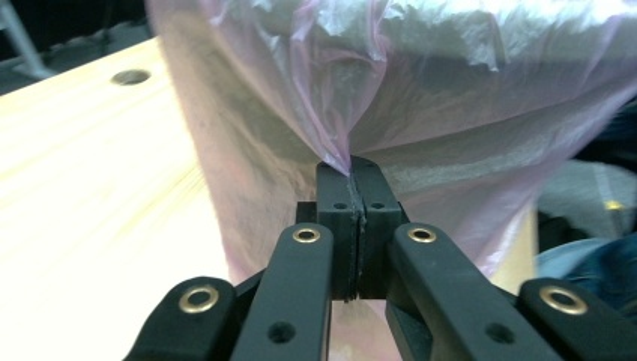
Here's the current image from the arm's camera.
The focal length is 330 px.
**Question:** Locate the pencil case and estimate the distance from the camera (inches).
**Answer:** Not in frame

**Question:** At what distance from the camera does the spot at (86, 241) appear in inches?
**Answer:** Roughly 9.8 inches

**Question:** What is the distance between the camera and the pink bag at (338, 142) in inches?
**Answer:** Roughly 4.5 inches

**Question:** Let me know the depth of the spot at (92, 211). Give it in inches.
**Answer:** Roughly 10.7 inches

